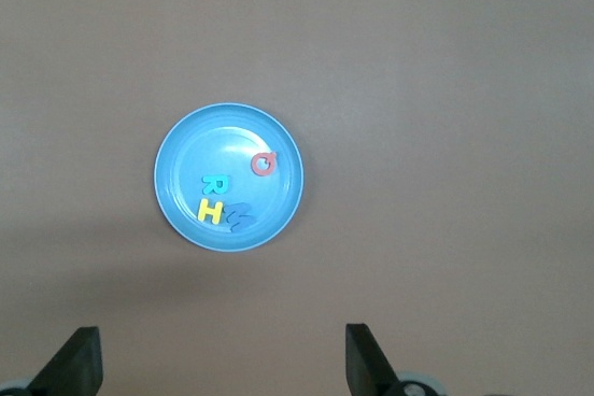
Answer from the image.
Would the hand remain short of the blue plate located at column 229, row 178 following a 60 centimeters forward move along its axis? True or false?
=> false
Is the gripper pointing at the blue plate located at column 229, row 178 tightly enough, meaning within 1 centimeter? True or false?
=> false
